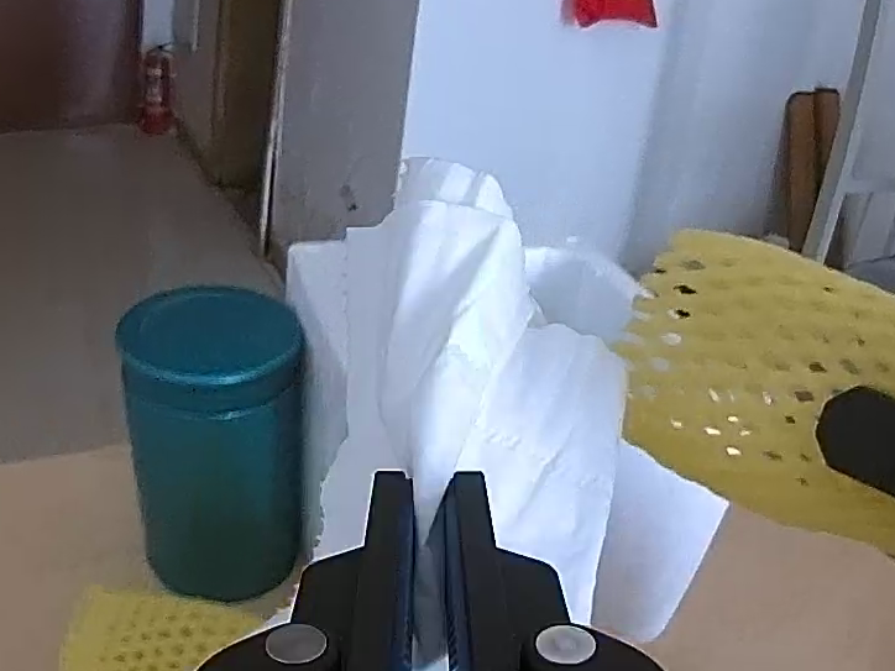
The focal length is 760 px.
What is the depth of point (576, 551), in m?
0.137
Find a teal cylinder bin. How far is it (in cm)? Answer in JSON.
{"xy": [209, 361], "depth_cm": 31.2}
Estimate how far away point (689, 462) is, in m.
0.171
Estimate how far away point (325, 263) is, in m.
0.365
